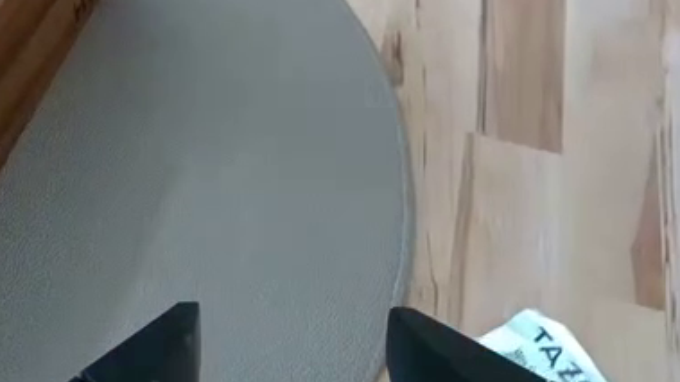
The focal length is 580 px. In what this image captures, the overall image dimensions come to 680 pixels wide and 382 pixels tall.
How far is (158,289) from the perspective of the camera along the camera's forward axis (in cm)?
21.0

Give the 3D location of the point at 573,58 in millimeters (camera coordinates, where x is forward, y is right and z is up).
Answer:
(304, 110, 63)

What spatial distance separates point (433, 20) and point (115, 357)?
258mm

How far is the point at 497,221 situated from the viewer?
9.95 inches

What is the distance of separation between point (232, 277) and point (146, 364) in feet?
0.478

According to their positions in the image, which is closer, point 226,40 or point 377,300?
point 377,300

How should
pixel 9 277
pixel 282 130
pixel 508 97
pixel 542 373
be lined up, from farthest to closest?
pixel 508 97
pixel 282 130
pixel 542 373
pixel 9 277

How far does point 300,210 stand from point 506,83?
12.1cm

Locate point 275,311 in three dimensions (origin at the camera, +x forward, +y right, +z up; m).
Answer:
(0.215, -0.025, -0.045)

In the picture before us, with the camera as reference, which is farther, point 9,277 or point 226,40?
point 226,40

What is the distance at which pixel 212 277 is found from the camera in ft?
0.709

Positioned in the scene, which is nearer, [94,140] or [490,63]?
[94,140]

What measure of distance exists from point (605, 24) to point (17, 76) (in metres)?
0.280

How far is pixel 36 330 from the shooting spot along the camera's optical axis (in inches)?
7.60

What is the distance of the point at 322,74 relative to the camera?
27.1cm

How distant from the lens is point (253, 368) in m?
0.204

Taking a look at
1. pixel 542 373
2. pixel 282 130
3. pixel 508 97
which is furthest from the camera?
pixel 508 97

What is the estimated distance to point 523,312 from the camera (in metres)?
0.235

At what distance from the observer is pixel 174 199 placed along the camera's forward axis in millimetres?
227

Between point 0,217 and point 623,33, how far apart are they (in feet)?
1.000

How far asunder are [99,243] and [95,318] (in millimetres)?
30

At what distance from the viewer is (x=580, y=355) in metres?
0.231

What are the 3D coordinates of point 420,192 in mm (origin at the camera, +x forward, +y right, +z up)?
(252, 33, -1)
